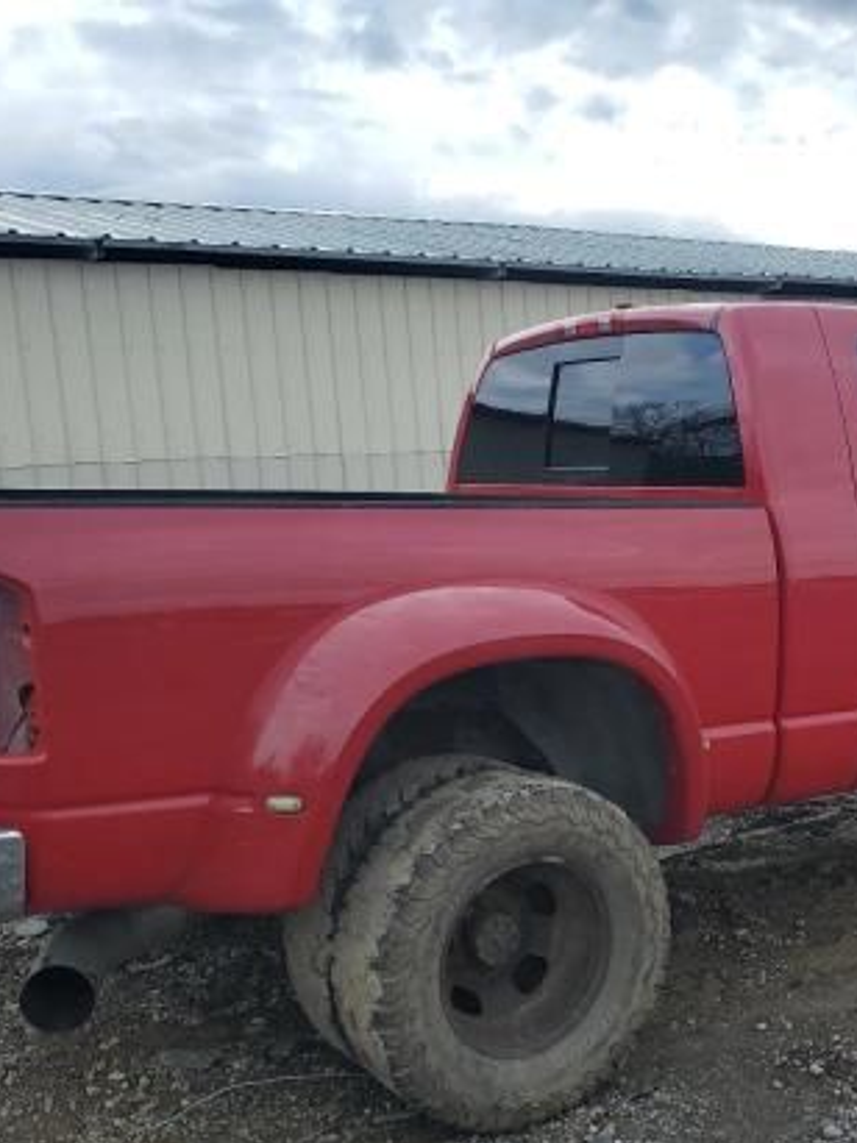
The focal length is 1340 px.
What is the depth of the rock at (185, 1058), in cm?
355.1
